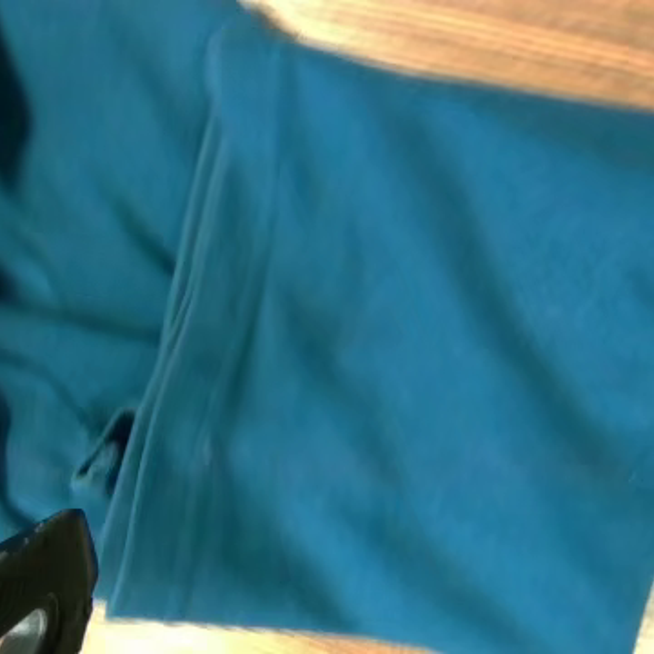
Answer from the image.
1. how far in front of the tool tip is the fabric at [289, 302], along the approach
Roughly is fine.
122 mm
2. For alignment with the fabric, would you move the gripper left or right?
Left
